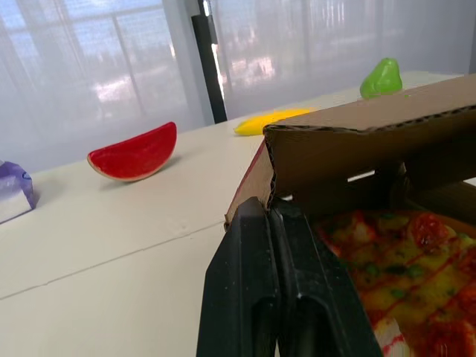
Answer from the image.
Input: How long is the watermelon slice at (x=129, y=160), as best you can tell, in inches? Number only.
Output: 4.8
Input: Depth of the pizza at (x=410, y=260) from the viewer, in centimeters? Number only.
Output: 20.2
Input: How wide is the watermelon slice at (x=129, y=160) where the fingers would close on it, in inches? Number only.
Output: 2.4
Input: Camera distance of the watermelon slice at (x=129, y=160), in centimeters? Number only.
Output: 42.6
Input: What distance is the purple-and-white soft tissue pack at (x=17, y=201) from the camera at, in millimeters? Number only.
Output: 398
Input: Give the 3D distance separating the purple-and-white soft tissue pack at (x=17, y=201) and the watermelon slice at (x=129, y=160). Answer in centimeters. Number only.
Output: 15.8
